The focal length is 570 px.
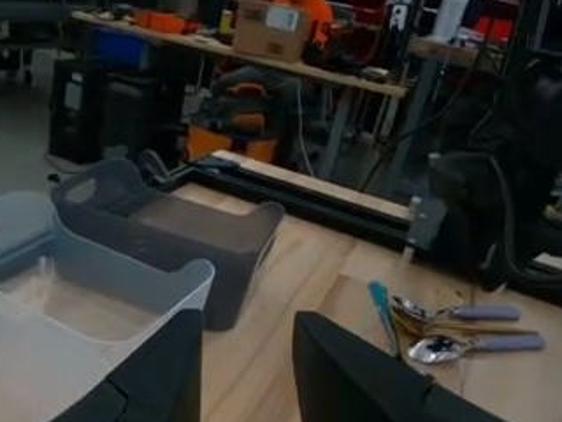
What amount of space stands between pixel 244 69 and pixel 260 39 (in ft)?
0.94

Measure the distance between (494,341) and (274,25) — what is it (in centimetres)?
235.3

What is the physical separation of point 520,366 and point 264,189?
390mm

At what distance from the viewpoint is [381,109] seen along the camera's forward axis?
3545mm

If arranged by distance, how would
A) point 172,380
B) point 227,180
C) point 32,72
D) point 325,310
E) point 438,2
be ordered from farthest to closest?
1. point 32,72
2. point 438,2
3. point 227,180
4. point 325,310
5. point 172,380

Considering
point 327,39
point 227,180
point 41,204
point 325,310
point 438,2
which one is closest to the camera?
point 41,204

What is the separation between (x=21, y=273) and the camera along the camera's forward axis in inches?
18.83

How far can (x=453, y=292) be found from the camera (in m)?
0.67

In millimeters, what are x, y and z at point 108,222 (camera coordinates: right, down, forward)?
(-150, 10, 477)

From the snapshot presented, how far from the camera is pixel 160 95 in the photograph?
3045 millimetres

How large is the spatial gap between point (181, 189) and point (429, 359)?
39.8 cm

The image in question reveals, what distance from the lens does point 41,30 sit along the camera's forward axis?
12.924 ft

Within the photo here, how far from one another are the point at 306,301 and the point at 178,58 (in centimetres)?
293.1

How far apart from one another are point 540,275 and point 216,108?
89.92 inches

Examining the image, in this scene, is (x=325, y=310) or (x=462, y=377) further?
(x=325, y=310)

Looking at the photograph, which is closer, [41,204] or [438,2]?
[41,204]

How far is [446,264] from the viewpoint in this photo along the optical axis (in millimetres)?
723

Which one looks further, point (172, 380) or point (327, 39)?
point (327, 39)

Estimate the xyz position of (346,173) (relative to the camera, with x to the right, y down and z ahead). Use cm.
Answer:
(37.3, -22.0, 348.7)

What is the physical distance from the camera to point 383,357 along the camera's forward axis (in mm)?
84

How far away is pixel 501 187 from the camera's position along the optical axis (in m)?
0.51

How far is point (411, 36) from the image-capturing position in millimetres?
2498

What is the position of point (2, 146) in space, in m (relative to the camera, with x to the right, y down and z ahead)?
(-1.593, -0.371, 3.088)
